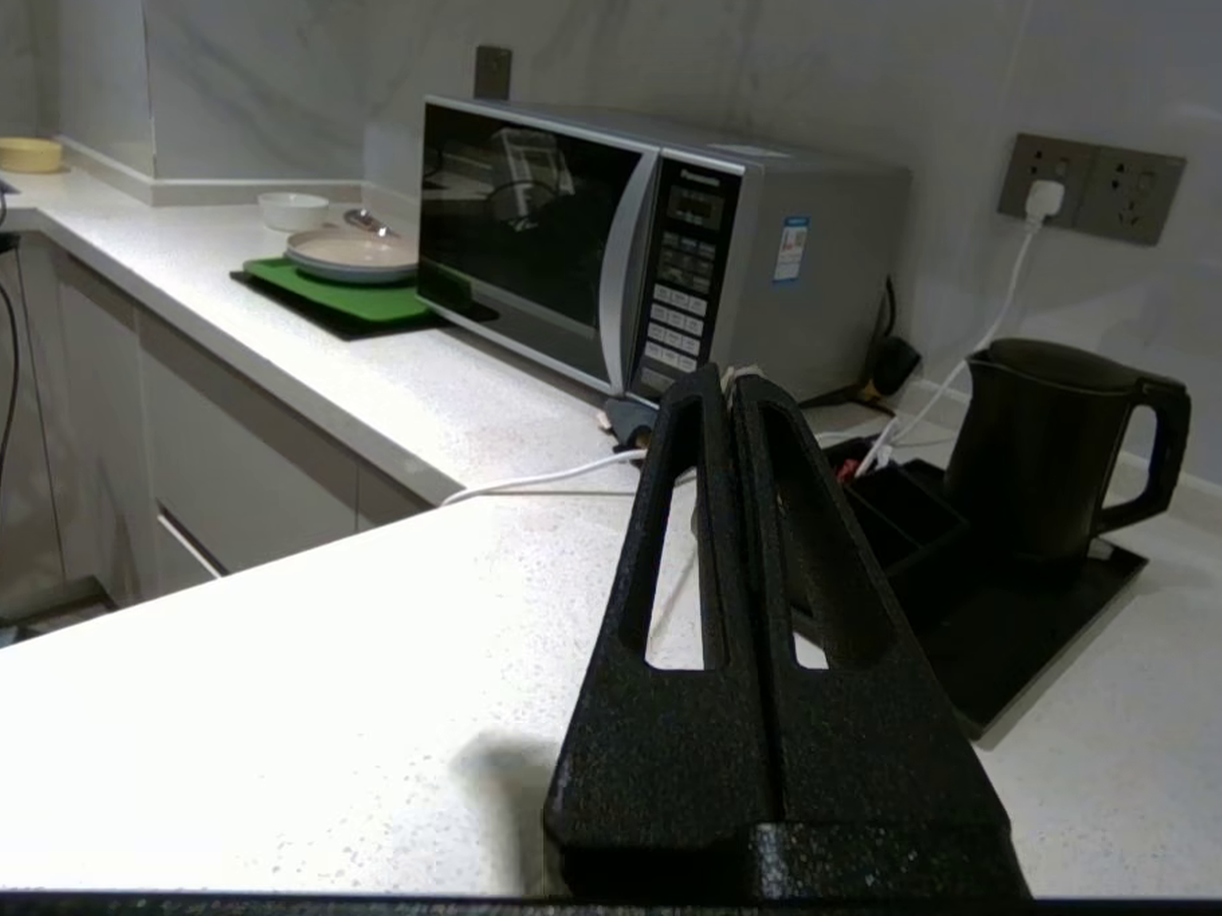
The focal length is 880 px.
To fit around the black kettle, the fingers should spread 18 cm.
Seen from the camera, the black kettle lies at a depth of 69 cm.
